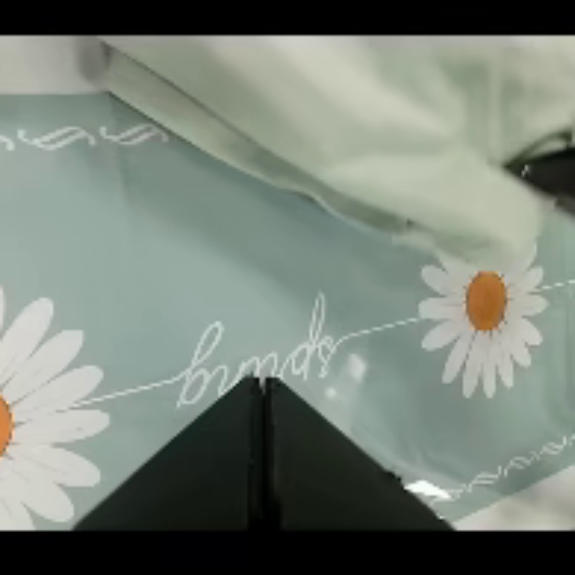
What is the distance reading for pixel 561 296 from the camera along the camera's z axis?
1.640ft

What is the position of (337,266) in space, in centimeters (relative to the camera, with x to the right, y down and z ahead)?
(2.7, -1.1, 38.6)

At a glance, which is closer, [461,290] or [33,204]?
[33,204]

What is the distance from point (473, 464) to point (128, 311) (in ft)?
0.824

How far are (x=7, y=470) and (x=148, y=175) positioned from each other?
5.56 inches

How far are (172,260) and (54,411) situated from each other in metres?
0.085

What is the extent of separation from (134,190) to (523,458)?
1.051ft

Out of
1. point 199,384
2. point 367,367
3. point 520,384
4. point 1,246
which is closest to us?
point 1,246

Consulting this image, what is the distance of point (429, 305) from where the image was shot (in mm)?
426

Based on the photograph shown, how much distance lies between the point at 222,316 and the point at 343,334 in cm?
7.6

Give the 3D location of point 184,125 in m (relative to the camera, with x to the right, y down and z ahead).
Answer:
(-0.048, -0.076, 0.333)

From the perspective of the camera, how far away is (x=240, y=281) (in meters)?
0.351

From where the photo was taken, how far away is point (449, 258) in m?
0.436

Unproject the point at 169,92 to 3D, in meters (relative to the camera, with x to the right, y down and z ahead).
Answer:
(-0.055, -0.090, 0.328)

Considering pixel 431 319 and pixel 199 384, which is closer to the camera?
pixel 199 384

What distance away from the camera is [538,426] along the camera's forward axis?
486mm

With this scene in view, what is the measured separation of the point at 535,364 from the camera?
0.484 m

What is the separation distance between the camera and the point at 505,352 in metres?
0.466

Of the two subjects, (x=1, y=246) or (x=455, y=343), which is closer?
(x=1, y=246)

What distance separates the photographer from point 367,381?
399 millimetres

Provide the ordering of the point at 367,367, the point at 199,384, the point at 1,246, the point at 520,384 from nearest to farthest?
the point at 1,246
the point at 199,384
the point at 367,367
the point at 520,384

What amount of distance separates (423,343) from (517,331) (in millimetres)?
88

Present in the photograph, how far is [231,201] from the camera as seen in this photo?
1.143 feet
